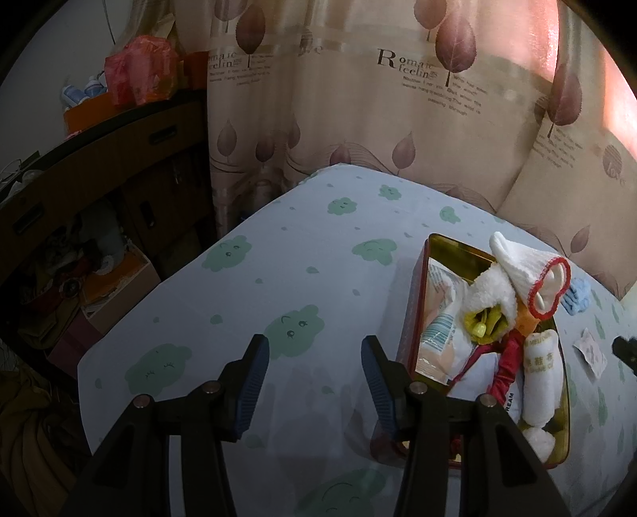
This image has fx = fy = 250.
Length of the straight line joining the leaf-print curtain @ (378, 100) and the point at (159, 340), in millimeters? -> 558 mm
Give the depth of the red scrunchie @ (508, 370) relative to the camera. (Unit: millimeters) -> 140 mm
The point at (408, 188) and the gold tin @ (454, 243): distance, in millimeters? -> 252 mm
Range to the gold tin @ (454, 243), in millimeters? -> 249 mm
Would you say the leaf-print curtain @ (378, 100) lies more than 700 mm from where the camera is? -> no
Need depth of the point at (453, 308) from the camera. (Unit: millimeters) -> 181 mm
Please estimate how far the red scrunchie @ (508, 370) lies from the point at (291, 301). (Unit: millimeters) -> 207 mm
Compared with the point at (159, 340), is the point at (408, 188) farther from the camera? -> yes
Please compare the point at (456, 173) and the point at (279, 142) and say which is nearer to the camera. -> the point at (456, 173)
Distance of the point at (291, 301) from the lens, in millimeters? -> 231 mm
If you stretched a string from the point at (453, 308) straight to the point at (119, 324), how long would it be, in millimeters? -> 318 mm
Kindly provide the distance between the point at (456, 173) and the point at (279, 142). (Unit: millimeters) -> 456 mm
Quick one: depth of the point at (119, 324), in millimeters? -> 187 mm
